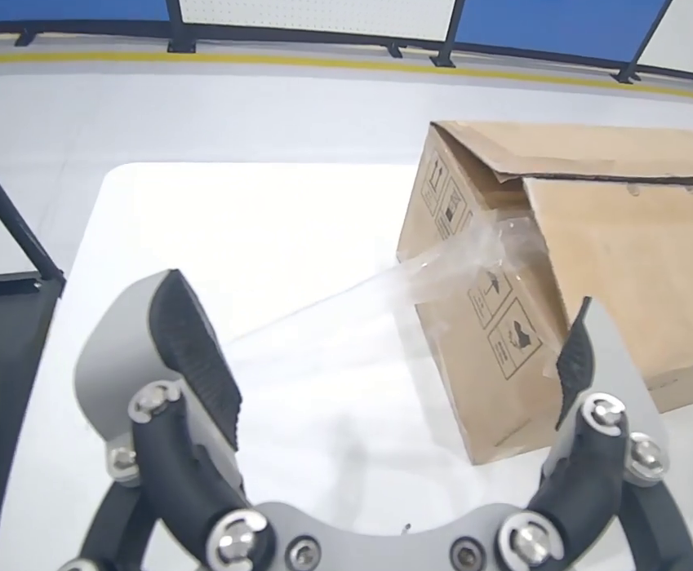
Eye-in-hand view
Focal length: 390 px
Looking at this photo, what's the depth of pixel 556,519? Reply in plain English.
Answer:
Roughly 2.3in from the viewpoint.
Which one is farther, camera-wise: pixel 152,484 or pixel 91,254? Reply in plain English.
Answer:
Probably pixel 91,254.
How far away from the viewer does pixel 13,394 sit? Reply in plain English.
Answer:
The camera is 20.9in from pixel 13,394.
